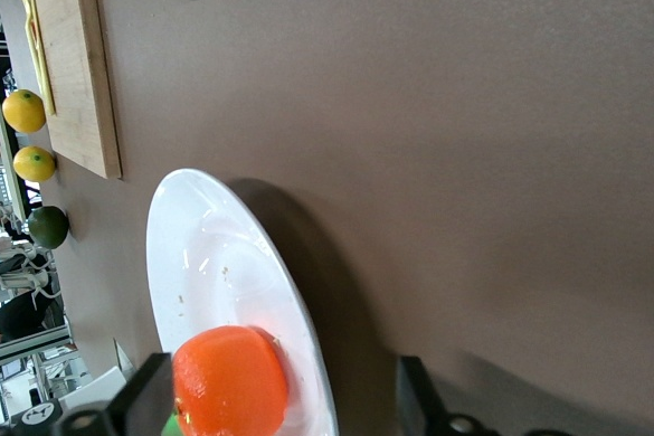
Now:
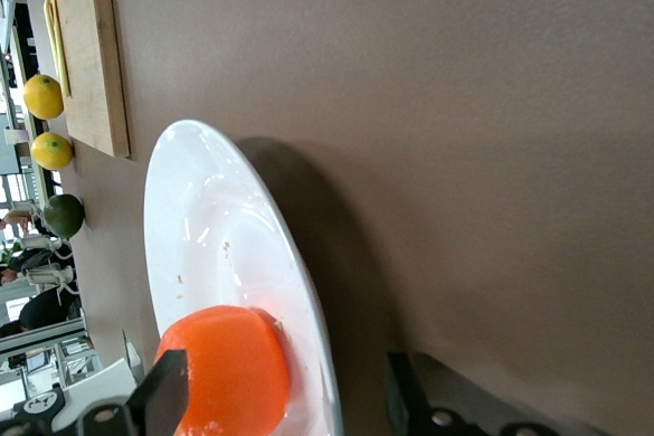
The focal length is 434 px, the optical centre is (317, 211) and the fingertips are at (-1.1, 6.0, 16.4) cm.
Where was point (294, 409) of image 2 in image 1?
[293, 415]
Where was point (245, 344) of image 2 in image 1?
[248, 361]
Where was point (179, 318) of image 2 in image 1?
[185, 337]
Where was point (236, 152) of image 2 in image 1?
[232, 195]
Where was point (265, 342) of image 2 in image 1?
[265, 358]
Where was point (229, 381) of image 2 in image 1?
[237, 394]
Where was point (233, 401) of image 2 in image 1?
[240, 411]
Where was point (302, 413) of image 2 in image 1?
[300, 417]
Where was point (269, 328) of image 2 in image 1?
[269, 344]
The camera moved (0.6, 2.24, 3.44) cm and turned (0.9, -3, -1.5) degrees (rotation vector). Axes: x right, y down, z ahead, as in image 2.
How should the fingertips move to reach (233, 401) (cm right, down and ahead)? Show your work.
In image 1: (240, 411)
Lens distortion: small
With the camera's turn undone = (240, 411) rotated by (-0.9, 3, 1.5) degrees = (257, 416)
Parallax in x = 257 - 233 = 24 px
Pixels from centre = 257 - 317 = -60 px
Depth = (focal length * move right - pixels from centre * move ahead) / parallax = (434 * 0.6 - (-60) * 3.44) / 24 = (260.4 - (-206.4)) / 24 = 466.8 / 24 = 19.4 cm
Right of the camera = (x - centre x) * depth / focal length = (233 - 317) * 19.4 / 434 = -3.8 cm
Down from the camera = (y - centre y) * depth / focal length = (401 - 211) * 19.4 / 434 = 8.5 cm
From the fingertips = (right, down, depth) - fingertips = (-3.8, 8.5, 19.4) - (-1.1, 6.0, 16.4) = (-2.7, 2.5, 3.0) cm
Between the fingers? no
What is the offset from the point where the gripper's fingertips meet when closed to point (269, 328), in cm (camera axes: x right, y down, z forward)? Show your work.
In image 1: (269, 344)
Lens distortion: small
With the camera's turn undone = (269, 344) rotated by (-0.9, 3, 1.5) degrees = (288, 350)
Parallax in y = 350 - 328 = 22 px
Pixels from centre = 350 - 211 = 139 px
Depth = (focal length * move down - pixels from centre * move ahead) / parallax = (434 * 2.24 - 139 * 3.44) / 22 = (972.16 - 478.16) / 22 = 494 / 22 = 22.5 cm
Right of the camera = (x - centre x) * depth / focal length = (269 - 317) * 22.5 / 434 = -2.5 cm
Down from the camera = (y - centre y) * depth / focal length = (328 - 211) * 22.5 / 434 = 6.1 cm
From the fingertips = (right, down, depth) - fingertips = (-2.5, 6.1, 22.5) - (-1.1, 6.0, 16.4) = (-1.4, 0.1, 6.1) cm
Between the fingers? no
